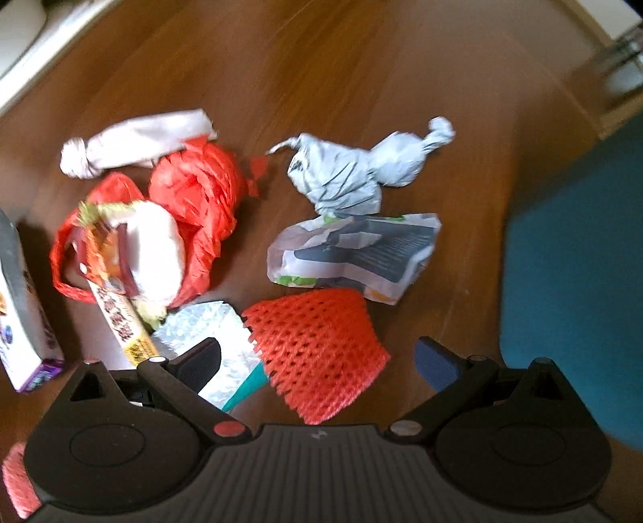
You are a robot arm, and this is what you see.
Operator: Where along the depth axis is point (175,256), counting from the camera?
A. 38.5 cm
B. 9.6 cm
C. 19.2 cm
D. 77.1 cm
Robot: C
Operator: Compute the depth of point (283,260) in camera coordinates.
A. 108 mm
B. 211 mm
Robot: B
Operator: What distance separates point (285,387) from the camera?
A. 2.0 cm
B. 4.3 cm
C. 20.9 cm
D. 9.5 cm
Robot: C
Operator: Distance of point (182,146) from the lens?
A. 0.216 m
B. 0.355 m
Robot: A
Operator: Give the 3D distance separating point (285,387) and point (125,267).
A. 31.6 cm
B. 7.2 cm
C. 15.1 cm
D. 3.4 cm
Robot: C
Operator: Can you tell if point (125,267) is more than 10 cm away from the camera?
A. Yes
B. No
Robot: A
